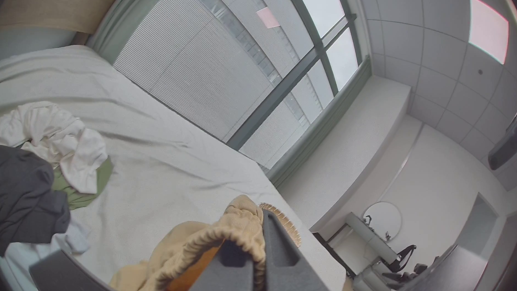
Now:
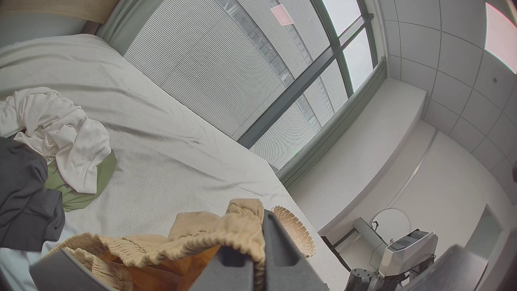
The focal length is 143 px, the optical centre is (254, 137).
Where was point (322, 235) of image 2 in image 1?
[315, 231]
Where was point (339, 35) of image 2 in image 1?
[322, 36]
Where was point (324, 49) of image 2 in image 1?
[309, 50]
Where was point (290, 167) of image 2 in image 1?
[279, 166]
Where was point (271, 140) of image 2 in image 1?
[260, 140]
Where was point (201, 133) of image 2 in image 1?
[190, 137]
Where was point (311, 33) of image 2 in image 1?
[295, 35]
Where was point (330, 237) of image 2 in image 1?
[323, 233]
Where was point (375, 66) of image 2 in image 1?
[359, 65]
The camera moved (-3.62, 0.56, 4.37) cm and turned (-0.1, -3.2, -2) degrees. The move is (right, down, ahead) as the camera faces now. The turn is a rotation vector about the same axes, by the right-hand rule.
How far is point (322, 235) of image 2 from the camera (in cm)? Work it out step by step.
Same point in image 1: (315, 231)
Lens distortion: too large to triangulate
Estimated depth ≈ 189.1 cm
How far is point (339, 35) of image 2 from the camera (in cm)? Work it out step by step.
Same point in image 1: (322, 36)
Lens distortion: too large to triangulate
Estimated depth ≈ 140.2 cm
